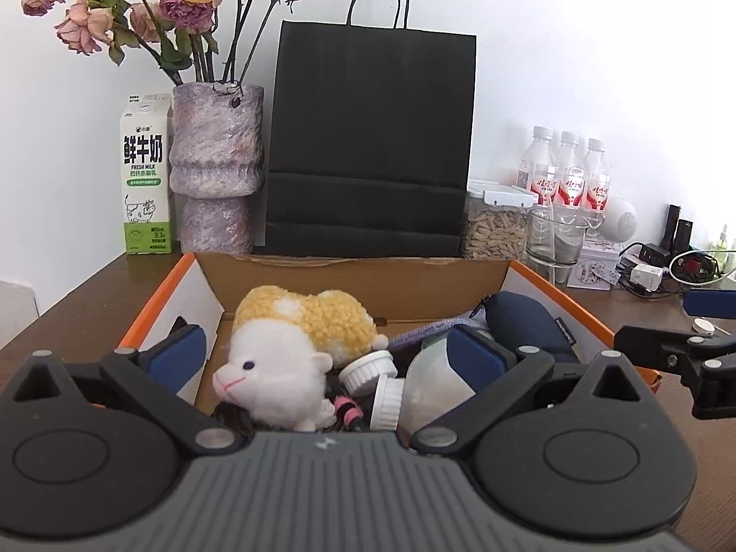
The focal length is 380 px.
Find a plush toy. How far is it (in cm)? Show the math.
Pixel: (340, 328)
Edge pixels: (246, 295), (386, 346)
Apparent span = √((386 − 246)² + (346 − 295)²) = 149 px
Actual span ≈ 10.7 cm
Distance = focal length × actual span ÷ apparent span = 380 × 10.7 ÷ 149 = 27.3 cm
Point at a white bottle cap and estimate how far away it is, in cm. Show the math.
Pixel: (359, 376)
Edge pixels: (345, 386), (392, 360)
Apparent span = √((392 − 345)² + (386 − 360)²) = 54 px
Actual span ≈ 3.6 cm
Distance = focal length × actual span ÷ apparent span = 380 × 3.6 ÷ 54 = 25.3 cm
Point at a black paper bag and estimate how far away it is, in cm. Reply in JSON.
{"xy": [374, 108], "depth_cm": 44.2}
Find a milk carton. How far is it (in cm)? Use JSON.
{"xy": [145, 119], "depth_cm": 46.2}
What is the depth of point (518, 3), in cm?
47.9
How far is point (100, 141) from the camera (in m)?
0.559
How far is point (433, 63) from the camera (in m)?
0.418
